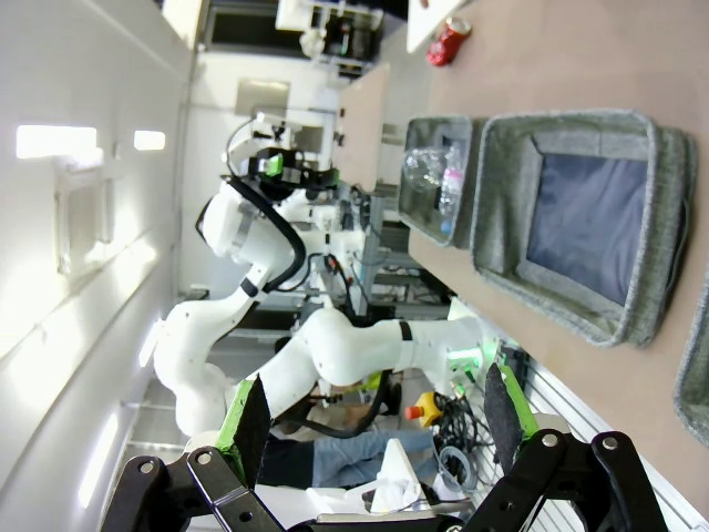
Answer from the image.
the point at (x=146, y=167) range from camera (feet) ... 12.4
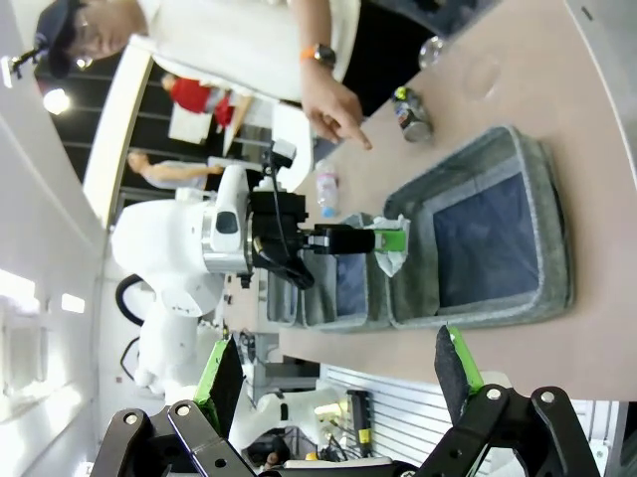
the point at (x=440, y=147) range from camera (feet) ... 2.0
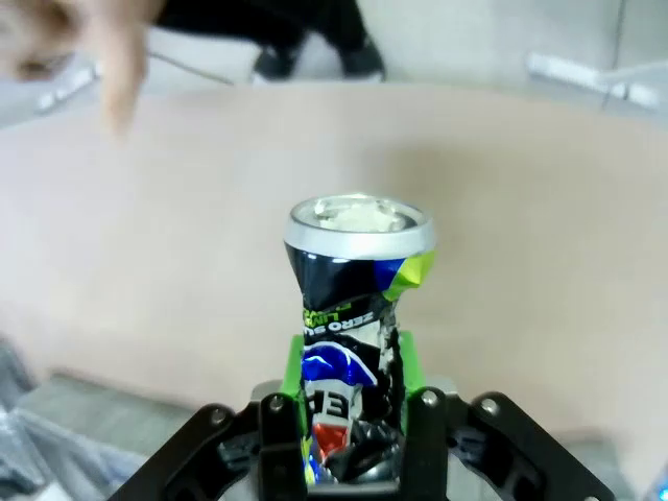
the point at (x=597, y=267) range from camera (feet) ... 0.7
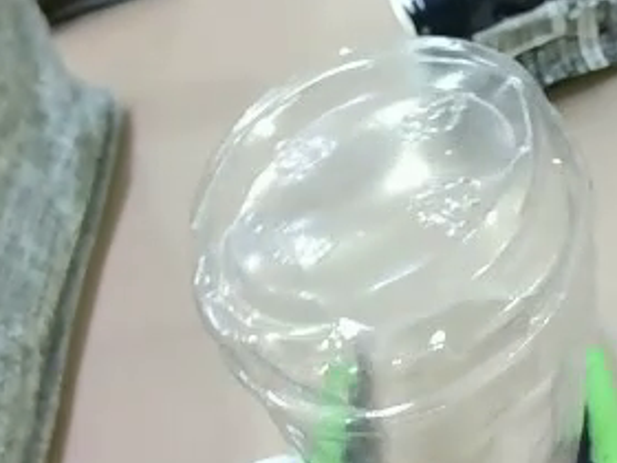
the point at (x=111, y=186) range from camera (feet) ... 1.0
